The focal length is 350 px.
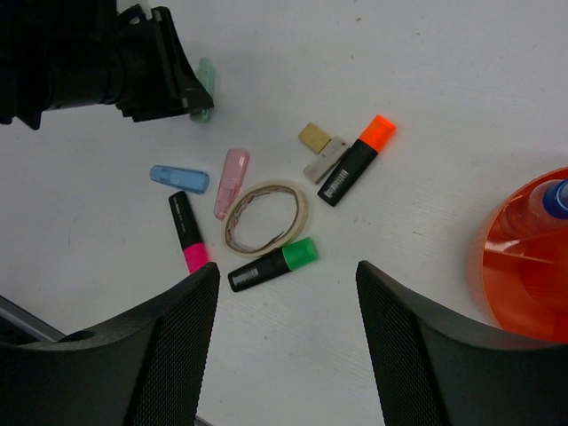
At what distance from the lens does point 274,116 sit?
0.41 metres

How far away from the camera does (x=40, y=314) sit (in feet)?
1.60

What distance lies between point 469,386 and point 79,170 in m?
0.56

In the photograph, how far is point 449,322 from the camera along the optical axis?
0.262 feet

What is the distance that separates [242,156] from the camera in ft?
1.34

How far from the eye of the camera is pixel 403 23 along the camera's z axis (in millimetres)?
381

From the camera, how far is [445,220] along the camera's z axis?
341 millimetres

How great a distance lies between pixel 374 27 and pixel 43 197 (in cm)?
51.5

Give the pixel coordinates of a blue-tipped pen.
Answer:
(557, 197)

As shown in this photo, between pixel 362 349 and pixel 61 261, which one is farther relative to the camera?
pixel 61 261

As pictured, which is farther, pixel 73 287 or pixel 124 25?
pixel 73 287

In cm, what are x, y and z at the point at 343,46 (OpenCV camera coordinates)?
(6.0, -19.8, 39.9)

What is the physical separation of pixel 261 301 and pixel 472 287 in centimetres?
21.3

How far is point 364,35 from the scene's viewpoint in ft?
1.29

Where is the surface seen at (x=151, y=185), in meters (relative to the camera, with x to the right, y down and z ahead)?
(-0.183, -0.044, 0.456)

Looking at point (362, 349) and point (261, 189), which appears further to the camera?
point (261, 189)

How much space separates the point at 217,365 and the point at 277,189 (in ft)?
0.69

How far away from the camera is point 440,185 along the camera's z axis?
0.35 metres
